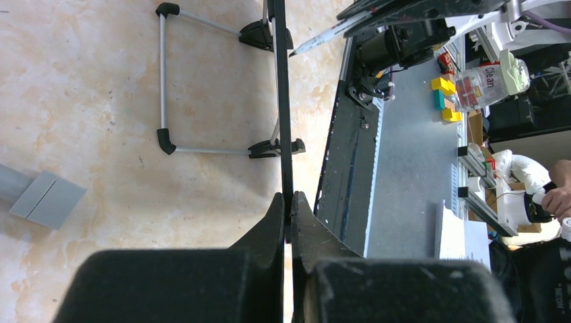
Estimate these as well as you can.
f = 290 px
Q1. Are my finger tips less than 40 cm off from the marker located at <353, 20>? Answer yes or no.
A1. Yes.

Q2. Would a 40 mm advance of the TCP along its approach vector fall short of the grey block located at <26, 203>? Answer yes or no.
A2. No.

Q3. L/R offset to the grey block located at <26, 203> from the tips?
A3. 171 mm left.

